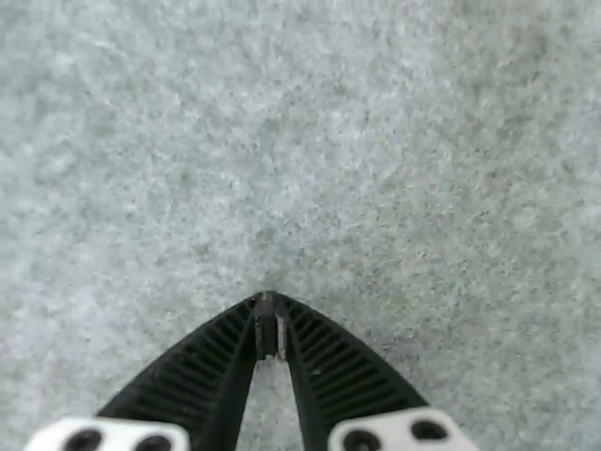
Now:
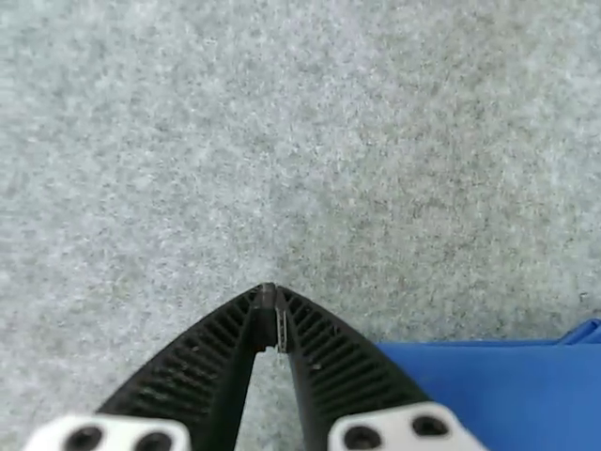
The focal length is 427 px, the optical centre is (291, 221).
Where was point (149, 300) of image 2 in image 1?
[478, 352]
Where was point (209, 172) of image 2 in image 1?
[593, 234]
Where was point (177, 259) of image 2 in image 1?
[521, 319]
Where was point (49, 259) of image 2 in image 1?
[397, 275]
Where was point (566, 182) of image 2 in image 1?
out of view
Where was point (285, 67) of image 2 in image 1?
out of view
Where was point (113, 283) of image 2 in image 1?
[450, 322]
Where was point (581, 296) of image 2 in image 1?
out of view
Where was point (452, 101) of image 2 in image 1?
out of view
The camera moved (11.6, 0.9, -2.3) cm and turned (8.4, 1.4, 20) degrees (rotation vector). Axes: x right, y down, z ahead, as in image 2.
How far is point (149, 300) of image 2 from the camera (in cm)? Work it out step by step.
Same point in image 1: (478, 352)
Lens distortion: small
With the camera's turn undone = (478, 352) rotated by (-8.4, -1.4, -20) degrees = (519, 346)
Disparity in x = 519 - 149 = 370 px
Pixels from centre = 519 - 291 = 228 px
Depth = (focal length * move right - pixels from centre * move ahead) / disparity = (427 * 11.6 - 228 * (-2.3)) / 370 = (4953.2 - (-524.4)) / 370 = 5477.6 / 370 = 14.8 cm
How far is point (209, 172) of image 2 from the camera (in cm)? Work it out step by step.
Same point in image 1: (593, 234)
Lens distortion: small
With the camera's turn undone = (593, 234) rotated by (-8.4, -1.4, -20) degrees = (574, 194)
Disparity in x = 574 - 209 = 365 px
Pixels from centre = 574 - 291 = 283 px
Depth = (focal length * move right - pixels from centre * move ahead) / disparity = (427 * 11.6 - 283 * (-2.3)) / 365 = (4953.2 - (-650.9)) / 365 = 5604.1 / 365 = 15.4 cm
